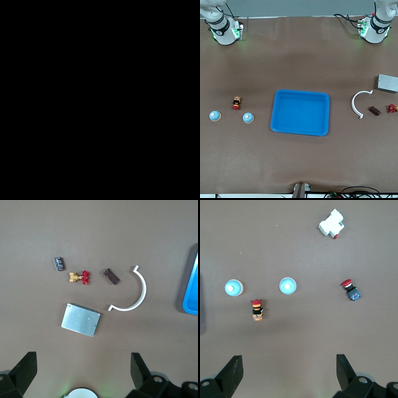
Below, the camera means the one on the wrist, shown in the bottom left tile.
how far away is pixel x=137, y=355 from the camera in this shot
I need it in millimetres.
That's 141 millimetres.

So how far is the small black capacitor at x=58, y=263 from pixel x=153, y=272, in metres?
About 0.356 metres apart.

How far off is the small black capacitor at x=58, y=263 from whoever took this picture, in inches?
Estimated at 23.1 inches.

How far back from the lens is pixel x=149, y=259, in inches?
The depth is 23.7 inches.

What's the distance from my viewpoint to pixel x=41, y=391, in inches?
27.9 inches from the camera.

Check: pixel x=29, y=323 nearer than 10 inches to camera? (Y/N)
N.

